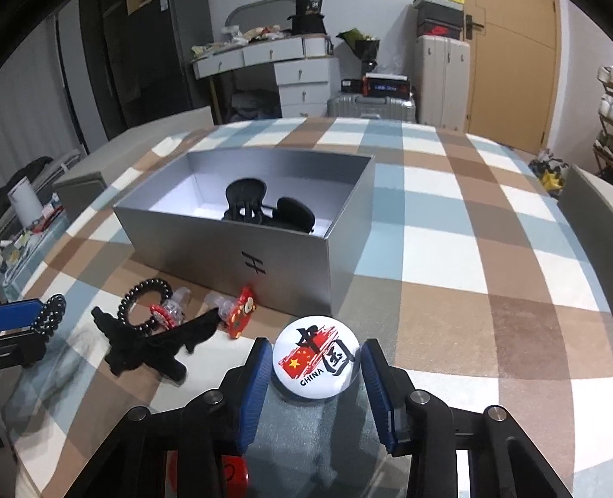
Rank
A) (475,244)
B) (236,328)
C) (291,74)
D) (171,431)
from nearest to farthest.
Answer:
1. (171,431)
2. (236,328)
3. (475,244)
4. (291,74)

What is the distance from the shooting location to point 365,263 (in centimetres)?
18.4

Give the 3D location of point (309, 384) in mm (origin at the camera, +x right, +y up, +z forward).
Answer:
(1, -61, 109)

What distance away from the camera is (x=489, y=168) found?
299mm

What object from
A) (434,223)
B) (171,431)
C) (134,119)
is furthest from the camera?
(134,119)

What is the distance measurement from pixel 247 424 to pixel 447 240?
194 millimetres

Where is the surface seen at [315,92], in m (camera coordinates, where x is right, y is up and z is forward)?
(0.044, 0.987, 1.461)

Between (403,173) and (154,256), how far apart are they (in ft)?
0.88

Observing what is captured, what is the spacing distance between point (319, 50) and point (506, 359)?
174.4 cm

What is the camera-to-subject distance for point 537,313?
13.0 centimetres

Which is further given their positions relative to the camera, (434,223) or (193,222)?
(434,223)

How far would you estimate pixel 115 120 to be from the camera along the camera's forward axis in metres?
1.90

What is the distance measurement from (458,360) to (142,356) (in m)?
0.18

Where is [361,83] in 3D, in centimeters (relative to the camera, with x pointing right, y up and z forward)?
(29.0, 93.3, 125.4)

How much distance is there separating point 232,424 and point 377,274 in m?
0.14

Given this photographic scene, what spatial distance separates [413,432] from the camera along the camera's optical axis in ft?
0.19

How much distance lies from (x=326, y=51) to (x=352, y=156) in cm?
164.7

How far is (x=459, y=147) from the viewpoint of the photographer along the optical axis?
0.36 metres

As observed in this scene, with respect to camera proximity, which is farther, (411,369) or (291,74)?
(291,74)

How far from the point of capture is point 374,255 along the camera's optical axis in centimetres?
19.0

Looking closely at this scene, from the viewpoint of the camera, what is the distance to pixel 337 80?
5.109 feet

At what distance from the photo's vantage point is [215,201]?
263mm

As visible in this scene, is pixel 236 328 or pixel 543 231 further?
pixel 543 231
